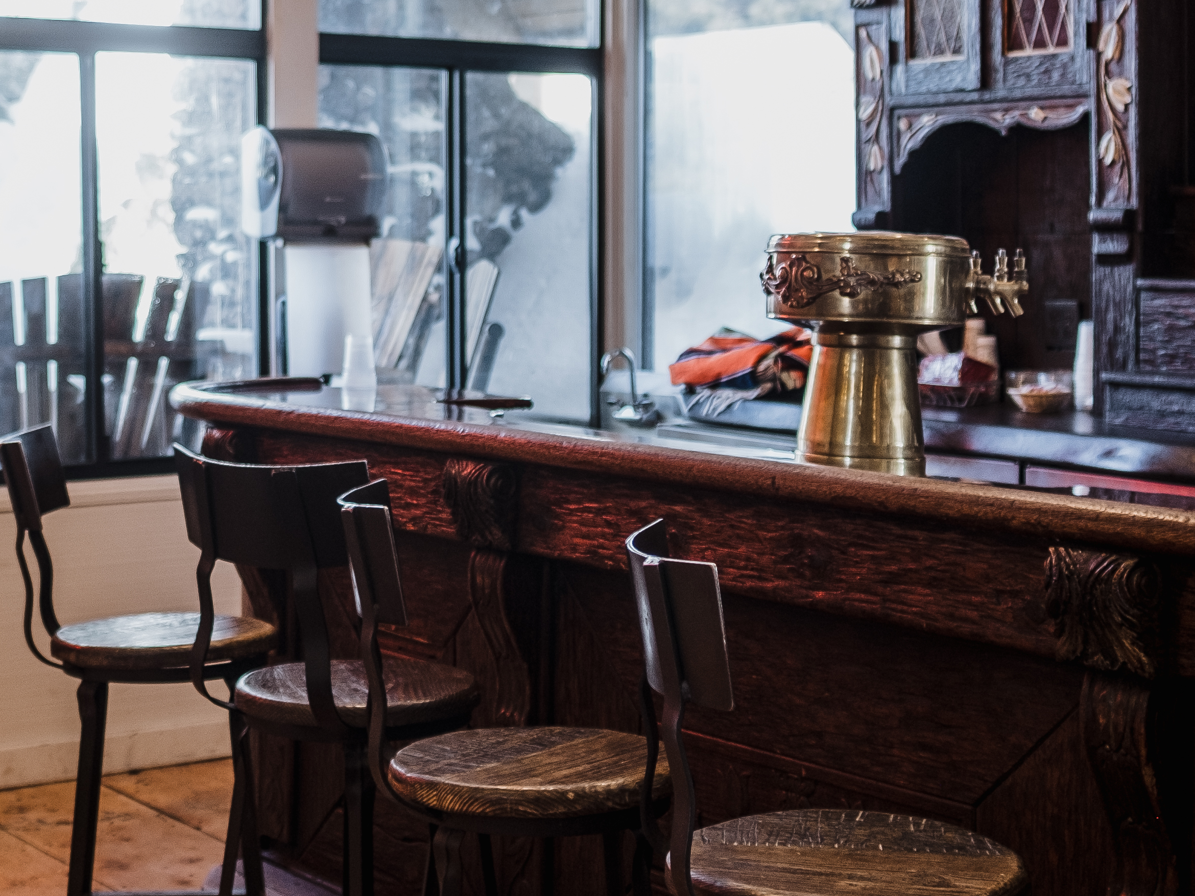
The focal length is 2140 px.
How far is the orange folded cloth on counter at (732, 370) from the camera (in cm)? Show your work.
Edge pixels: (667, 374), (814, 345)
True span ≈ 34.6 cm
Span in pixels = √((814 - 667)² + (374 - 345)²) = 150 px
Distance = focal length · true span / span in pixels = 2140 · 34.6 / 150 = 493.6 cm
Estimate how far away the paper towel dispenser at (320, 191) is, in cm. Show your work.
Edge pixels: (240, 184), (383, 184)
True span ≈ 30.5 cm
Span in pixels = 383 - 240 = 143 px
Distance = focal length · true span / span in pixels = 2140 · 30.5 / 143 = 456.4 cm
